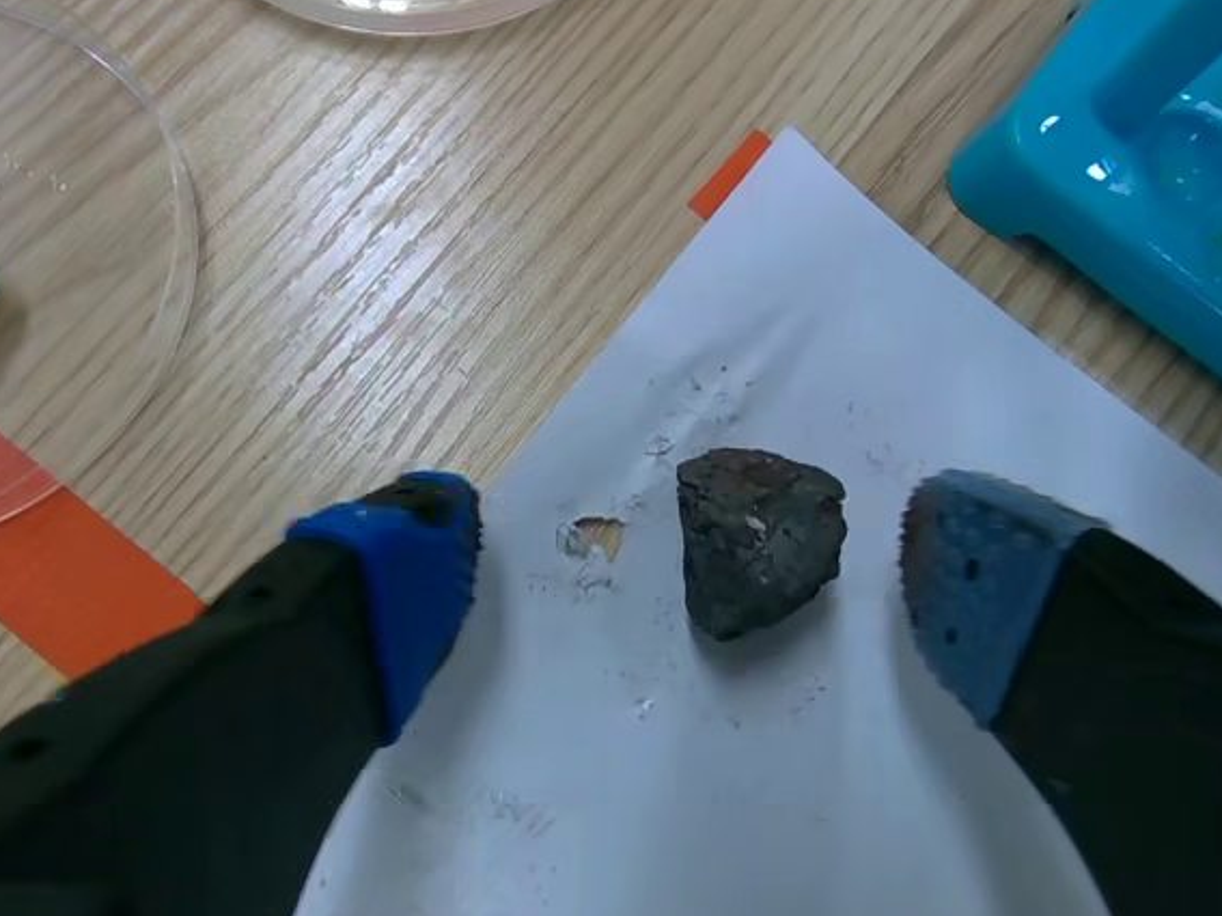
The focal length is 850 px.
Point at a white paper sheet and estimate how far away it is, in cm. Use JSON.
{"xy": [623, 815], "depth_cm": 12.1}
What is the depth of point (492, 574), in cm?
12.6
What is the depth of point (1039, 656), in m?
0.100
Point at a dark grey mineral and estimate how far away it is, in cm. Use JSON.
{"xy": [764, 524], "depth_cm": 11.3}
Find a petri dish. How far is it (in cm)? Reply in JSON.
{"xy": [50, 158], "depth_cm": 13.3}
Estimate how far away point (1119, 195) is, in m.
0.130
